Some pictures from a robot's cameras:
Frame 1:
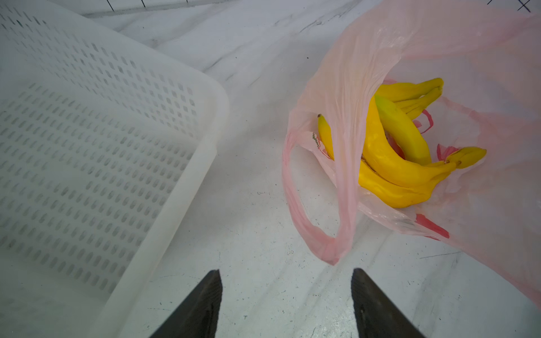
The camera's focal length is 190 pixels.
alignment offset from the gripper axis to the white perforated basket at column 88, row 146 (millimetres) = left by 244, then up by 4
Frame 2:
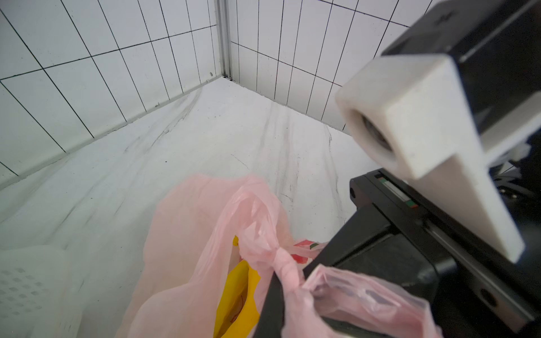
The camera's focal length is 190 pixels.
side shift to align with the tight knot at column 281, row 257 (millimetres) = right by 1
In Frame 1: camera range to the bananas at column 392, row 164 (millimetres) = 248
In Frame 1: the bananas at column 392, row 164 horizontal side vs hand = right
